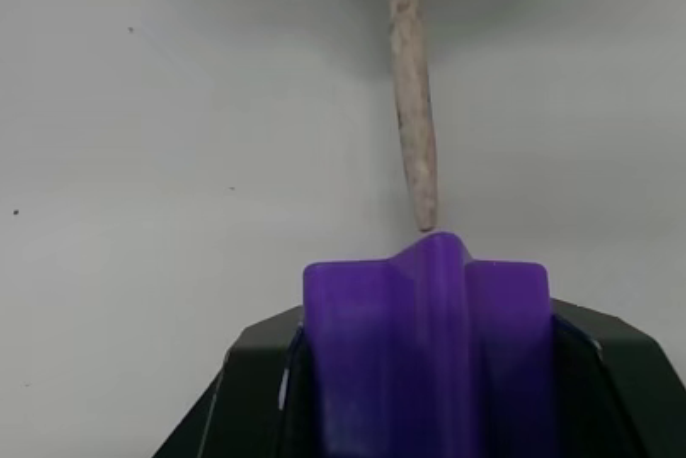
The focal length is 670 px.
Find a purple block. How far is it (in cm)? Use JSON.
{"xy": [429, 337], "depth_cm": 7.6}
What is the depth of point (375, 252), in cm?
10.6
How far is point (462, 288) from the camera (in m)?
0.078
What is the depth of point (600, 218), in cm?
11.0
